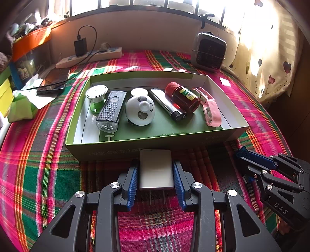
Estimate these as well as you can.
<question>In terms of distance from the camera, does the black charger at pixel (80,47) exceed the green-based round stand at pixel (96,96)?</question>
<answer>yes</answer>
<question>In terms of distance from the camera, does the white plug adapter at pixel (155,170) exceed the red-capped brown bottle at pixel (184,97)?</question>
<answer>no</answer>
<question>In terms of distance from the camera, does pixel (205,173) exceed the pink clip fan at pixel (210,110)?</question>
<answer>no</answer>
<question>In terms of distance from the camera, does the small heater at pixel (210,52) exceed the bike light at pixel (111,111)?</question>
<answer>yes</answer>
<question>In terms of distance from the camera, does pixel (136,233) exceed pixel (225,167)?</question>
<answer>no</answer>
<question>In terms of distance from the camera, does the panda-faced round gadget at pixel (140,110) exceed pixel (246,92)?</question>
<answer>no</answer>
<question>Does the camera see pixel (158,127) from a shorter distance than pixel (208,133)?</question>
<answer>no</answer>
